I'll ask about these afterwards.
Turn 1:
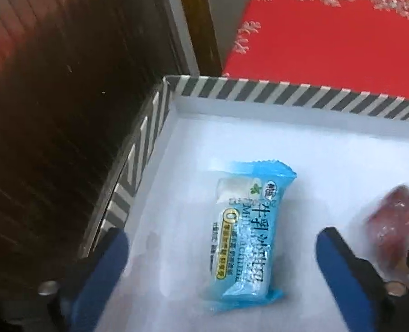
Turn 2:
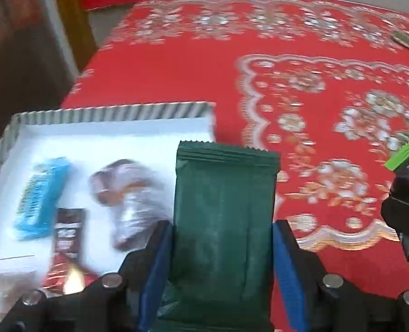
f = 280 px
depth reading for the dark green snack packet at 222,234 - 11.8 centimetres.
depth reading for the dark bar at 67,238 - 19.9 centimetres.
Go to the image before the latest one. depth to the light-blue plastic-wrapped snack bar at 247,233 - 12.9 centimetres.
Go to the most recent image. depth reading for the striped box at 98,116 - 25.7 centimetres.
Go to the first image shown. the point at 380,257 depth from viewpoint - 10.9 centimetres.
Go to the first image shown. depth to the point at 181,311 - 13.4 centimetres.
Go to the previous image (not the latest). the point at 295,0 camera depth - 28.0 centimetres.
